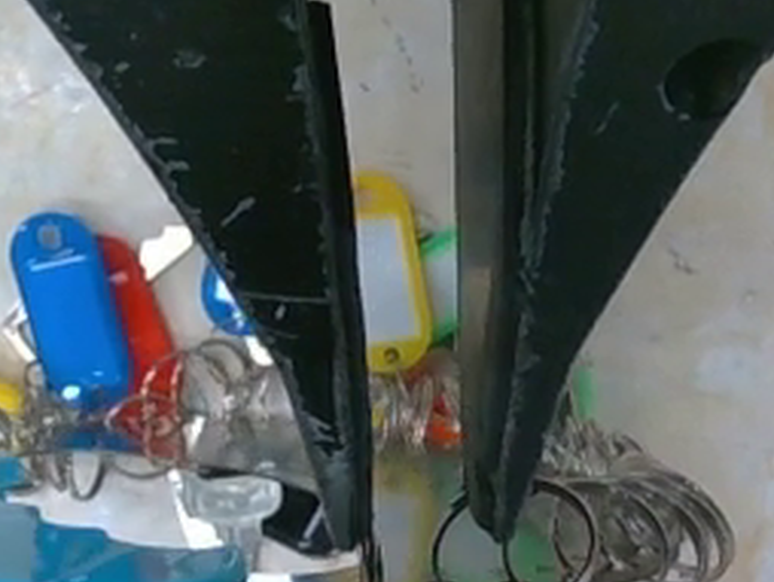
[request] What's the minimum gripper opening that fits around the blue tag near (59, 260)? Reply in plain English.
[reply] My estimate is 2.1cm.
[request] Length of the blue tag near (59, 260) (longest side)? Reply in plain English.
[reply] It measures roughly 4.8cm.
